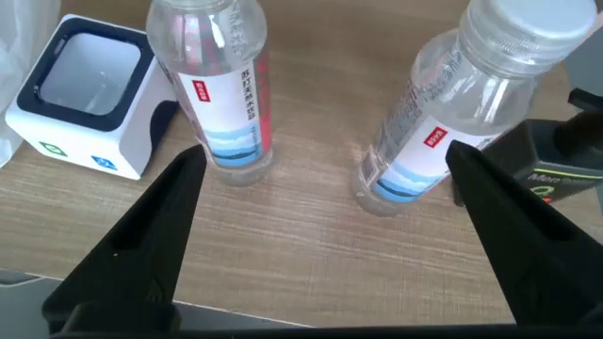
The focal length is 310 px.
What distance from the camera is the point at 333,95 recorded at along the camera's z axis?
32.0cm

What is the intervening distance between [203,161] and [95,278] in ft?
0.18

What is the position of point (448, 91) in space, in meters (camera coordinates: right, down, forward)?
(0.062, -0.033, 0.130)

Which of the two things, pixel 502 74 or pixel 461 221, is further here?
pixel 461 221

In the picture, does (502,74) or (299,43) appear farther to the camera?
(299,43)

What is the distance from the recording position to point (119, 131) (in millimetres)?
232

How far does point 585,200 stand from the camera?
0.29 m

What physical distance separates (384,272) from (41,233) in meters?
0.29

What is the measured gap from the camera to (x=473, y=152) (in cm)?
10.7

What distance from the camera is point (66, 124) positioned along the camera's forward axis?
0.23m

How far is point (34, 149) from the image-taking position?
0.920ft

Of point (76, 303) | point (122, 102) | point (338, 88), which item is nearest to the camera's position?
point (76, 303)

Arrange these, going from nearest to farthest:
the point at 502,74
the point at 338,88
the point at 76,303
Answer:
the point at 76,303
the point at 502,74
the point at 338,88

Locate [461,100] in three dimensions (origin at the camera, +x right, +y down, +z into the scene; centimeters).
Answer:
(6.7, -2.9, 12.9)

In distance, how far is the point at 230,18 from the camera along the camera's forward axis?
132 millimetres

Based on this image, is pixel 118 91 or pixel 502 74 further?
pixel 118 91

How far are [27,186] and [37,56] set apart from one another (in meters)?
0.12

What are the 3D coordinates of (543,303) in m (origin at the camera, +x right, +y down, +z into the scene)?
(0.058, 0.032, 0.074)

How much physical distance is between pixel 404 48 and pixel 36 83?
34.9cm

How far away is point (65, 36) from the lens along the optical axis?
254 mm

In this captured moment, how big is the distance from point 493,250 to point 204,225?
0.730ft

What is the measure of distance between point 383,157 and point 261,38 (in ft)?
0.33

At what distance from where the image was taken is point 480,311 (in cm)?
25.2
